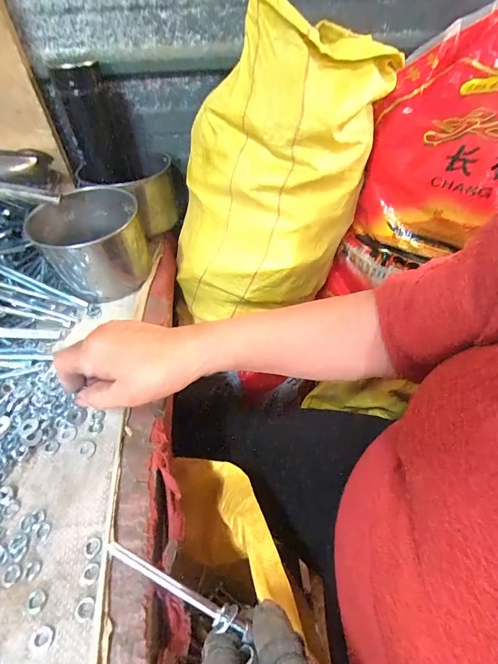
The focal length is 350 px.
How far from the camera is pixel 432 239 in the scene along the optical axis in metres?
0.43

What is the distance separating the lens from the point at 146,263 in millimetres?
466

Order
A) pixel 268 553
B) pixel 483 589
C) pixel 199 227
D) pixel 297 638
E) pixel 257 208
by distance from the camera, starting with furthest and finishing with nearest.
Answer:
1. pixel 199 227
2. pixel 257 208
3. pixel 268 553
4. pixel 297 638
5. pixel 483 589

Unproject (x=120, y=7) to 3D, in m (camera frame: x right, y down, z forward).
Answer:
(-0.150, -0.380, 0.407)

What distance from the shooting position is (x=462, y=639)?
6.52 inches

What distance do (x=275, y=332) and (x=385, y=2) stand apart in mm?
407

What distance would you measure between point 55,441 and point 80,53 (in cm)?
46.9

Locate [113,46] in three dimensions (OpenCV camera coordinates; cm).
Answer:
(-17.1, -35.9, 43.6)

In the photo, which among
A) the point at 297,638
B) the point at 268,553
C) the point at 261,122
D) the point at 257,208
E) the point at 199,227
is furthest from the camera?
the point at 199,227

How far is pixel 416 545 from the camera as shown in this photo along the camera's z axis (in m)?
0.21

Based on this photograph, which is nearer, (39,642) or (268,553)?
(39,642)

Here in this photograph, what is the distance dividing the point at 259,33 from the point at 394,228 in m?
0.27

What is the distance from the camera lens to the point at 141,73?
46.0cm

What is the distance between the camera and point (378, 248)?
485 millimetres

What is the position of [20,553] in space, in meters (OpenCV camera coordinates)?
(-0.178, 0.172, 0.270)

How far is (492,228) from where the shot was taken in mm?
228

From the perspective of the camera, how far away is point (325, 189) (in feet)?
1.39

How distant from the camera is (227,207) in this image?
44.2 centimetres

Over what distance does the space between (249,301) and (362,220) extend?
0.661ft

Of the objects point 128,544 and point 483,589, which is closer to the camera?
point 483,589

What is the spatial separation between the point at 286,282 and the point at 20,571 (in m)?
0.40

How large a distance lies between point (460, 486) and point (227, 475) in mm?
285

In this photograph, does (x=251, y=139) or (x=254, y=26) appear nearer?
(x=254, y=26)
